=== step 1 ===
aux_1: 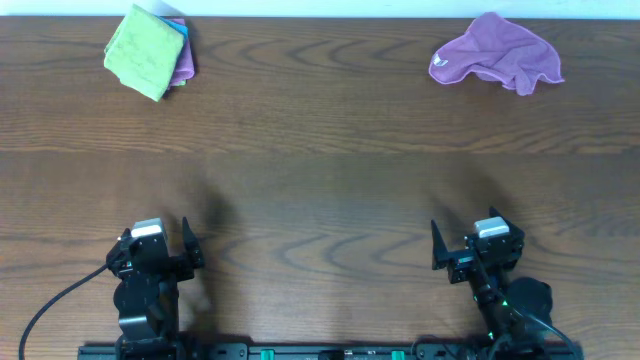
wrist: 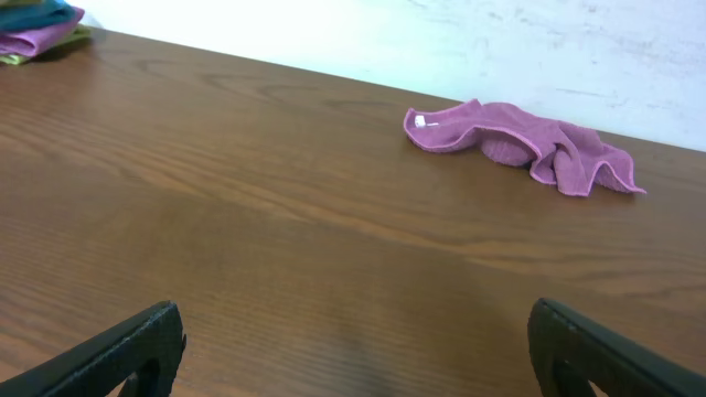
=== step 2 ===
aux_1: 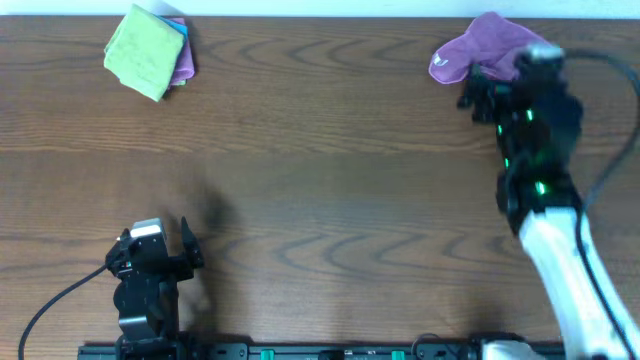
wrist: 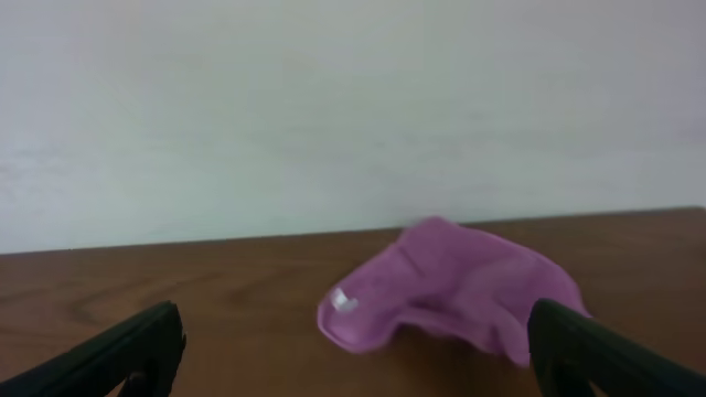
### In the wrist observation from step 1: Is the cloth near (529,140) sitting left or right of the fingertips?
right

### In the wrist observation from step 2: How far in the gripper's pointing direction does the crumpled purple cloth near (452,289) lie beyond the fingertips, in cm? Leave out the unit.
25.2

